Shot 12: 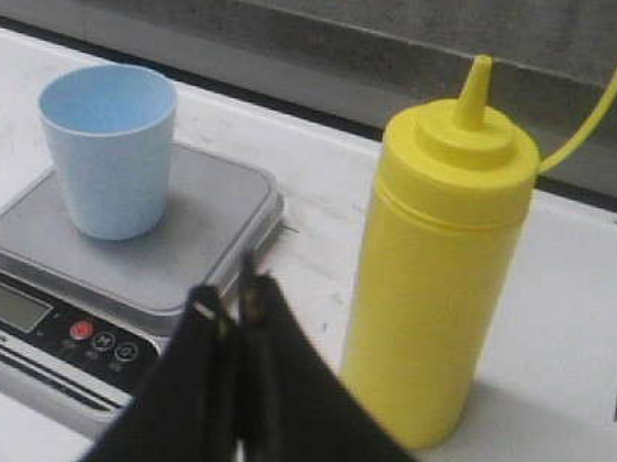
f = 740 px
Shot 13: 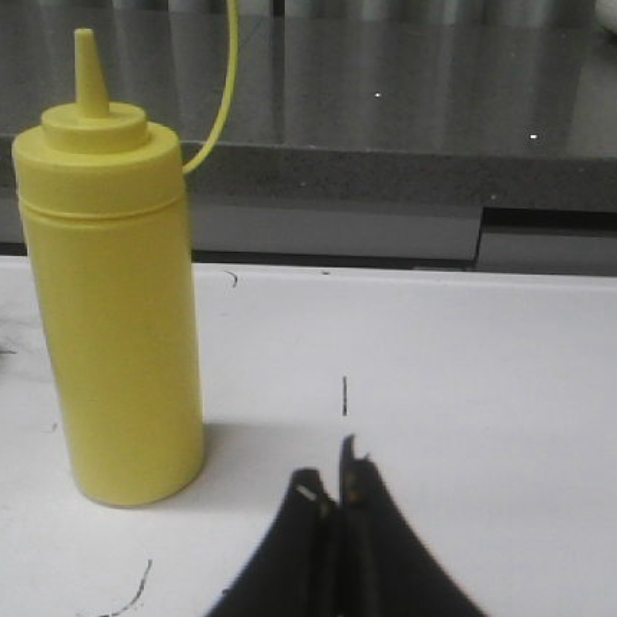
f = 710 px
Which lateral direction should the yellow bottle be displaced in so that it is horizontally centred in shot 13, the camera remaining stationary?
Right.
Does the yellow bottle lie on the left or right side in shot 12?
Right.
